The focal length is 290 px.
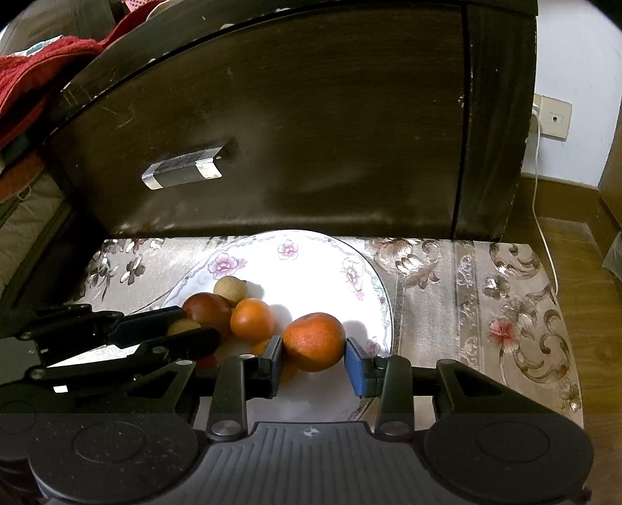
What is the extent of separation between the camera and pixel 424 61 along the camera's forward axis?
0.124 metres

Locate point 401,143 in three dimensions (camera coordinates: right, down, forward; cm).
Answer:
(5.9, -8.8, 17.4)

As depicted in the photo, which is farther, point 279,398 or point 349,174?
point 349,174

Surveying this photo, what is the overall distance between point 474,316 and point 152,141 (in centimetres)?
30.1

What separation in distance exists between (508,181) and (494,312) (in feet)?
0.317

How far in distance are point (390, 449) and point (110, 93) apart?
301 mm

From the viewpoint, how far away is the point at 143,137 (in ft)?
0.677

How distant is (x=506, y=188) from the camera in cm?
17.3

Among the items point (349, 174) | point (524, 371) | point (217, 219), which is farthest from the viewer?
point (217, 219)

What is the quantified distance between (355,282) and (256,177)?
0.390 ft

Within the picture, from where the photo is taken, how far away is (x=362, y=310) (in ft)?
0.600

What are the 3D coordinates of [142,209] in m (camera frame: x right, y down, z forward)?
(-0.202, -0.074, 0.290)

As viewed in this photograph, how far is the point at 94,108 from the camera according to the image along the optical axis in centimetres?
18.0

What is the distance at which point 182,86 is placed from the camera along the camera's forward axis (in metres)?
0.164

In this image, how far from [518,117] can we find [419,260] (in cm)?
13.4

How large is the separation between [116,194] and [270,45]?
25.9cm

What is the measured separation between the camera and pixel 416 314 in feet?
0.636

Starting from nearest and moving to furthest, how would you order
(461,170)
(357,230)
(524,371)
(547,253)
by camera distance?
(524,371) → (461,170) → (357,230) → (547,253)

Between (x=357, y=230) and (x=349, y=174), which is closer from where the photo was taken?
(x=349, y=174)

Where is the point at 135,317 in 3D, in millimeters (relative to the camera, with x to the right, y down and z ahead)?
(-106, 26, 145)

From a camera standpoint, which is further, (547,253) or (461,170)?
(547,253)

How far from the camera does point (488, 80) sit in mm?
119

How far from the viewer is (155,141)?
210 mm
